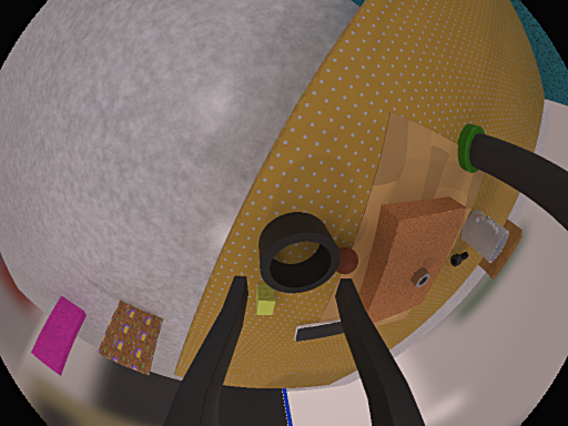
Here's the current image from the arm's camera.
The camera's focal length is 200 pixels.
which way to nudge the arm for the ball @ [347, 261], left or right
right
Are the gripper fingertips closer than 120 mm to the nut @ [418, 276]? Answer yes or no.
no
With 270 mm more along my pointing direction, would I still be short of the mug @ [484, 235]? Answer yes or no.
no
Estimate the sideways and vertical offset of the phone @ [318, 330] from the gripper's line of sight.
right: 71 mm / down: 301 mm
Could you work out how far sideways the hand must move to line up with the mug @ [484, 235]?
right: 423 mm
Estimate the left/right move needed to align the gripper with the box @ [407, 252].
right: 177 mm
How much left-right adjustment before the fingers are lined up with the block @ [264, 300]?
left: 36 mm
